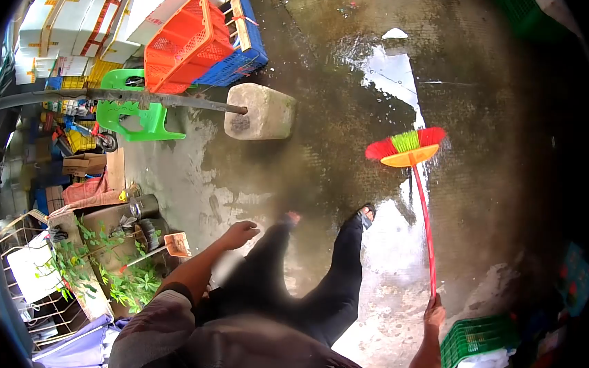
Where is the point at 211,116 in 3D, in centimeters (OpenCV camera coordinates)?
(-58.2, -47.1, 135.0)

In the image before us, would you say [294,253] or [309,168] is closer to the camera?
[309,168]

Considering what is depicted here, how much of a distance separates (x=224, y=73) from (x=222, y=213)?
37.64 inches

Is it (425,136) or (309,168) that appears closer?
(425,136)

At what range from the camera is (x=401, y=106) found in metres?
0.904

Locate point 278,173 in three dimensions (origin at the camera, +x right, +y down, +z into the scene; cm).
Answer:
(-9.3, -5.9, 124.4)

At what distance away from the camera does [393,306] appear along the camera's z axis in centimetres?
108.9

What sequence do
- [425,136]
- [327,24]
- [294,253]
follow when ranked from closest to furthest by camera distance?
1. [425,136]
2. [327,24]
3. [294,253]

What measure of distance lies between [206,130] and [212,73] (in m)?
0.482

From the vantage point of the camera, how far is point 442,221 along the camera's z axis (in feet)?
2.938

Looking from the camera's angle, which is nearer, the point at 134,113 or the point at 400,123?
the point at 400,123

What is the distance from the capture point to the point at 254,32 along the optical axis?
0.974 meters

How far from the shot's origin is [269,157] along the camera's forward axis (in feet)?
4.101

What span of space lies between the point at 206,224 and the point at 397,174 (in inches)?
55.64

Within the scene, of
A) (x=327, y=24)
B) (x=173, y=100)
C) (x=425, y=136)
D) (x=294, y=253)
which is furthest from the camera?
(x=294, y=253)

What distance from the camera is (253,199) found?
1341 mm

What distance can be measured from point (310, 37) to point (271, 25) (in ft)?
0.969

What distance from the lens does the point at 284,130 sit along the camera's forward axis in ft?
3.355

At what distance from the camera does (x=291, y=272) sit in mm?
1313

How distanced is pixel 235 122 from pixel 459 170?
1114mm

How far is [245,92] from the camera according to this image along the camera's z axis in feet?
2.805

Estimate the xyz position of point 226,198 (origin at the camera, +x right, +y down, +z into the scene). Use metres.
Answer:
(-0.475, 0.105, 1.422)

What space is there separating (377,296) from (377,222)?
0.490 m
